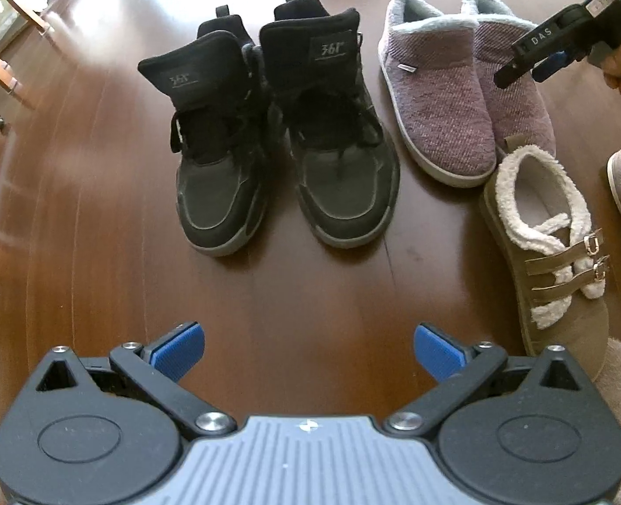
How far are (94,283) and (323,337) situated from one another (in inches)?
12.62

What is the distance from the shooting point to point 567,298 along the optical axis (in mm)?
197

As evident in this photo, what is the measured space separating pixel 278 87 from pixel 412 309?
24.3cm

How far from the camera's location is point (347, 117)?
0.28 m

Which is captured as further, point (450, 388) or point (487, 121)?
point (487, 121)

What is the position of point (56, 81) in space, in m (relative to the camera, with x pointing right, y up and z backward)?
(-0.670, 0.448, -0.570)

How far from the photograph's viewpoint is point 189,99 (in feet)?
0.88

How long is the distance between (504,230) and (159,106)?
50.6 cm

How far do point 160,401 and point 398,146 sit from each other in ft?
1.17

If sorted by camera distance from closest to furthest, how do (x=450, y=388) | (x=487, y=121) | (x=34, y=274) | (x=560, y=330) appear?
(x=450, y=388)
(x=560, y=330)
(x=487, y=121)
(x=34, y=274)

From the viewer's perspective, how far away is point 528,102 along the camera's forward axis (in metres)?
0.27

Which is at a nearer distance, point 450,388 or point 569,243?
point 450,388

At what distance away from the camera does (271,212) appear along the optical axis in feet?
1.18

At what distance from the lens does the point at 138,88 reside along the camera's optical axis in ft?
1.54

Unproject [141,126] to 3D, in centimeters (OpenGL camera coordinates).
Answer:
(-26.8, 19.9, -43.7)

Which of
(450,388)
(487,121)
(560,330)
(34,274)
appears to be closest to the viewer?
(450,388)

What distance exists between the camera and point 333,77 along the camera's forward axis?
0.818ft

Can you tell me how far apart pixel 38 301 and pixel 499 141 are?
2.263 ft

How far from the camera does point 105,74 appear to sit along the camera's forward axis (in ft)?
1.68

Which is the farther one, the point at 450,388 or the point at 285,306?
the point at 285,306

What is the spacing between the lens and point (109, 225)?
396 millimetres

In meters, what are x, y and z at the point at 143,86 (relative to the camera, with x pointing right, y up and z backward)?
(-0.296, 0.294, -0.467)

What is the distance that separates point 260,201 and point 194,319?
0.15m
